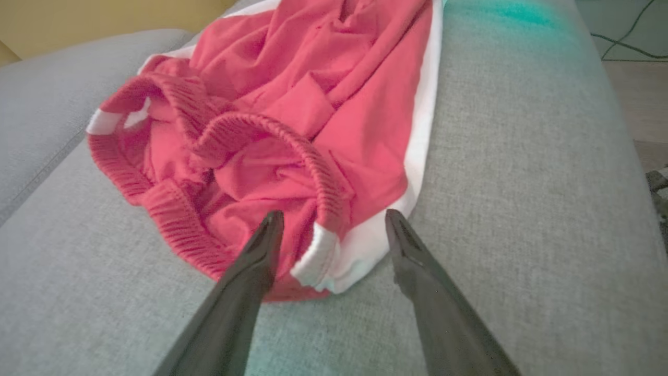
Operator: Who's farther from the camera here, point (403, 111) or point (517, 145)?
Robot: Point (403, 111).
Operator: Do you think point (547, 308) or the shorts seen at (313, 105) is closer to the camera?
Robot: Point (547, 308).
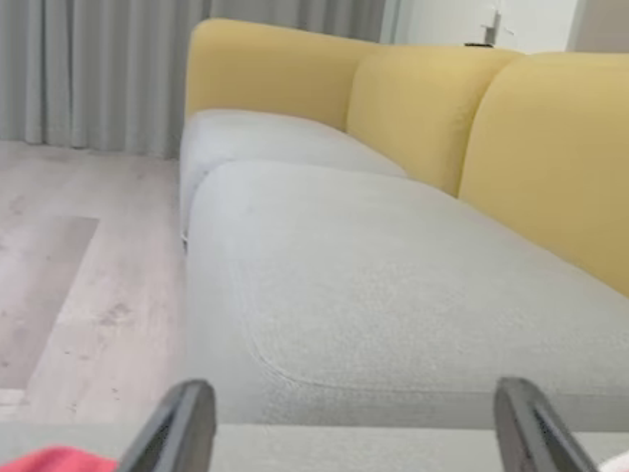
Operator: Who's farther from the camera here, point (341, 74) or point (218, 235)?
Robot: Point (341, 74).
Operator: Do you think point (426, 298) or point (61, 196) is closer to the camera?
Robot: Point (426, 298).
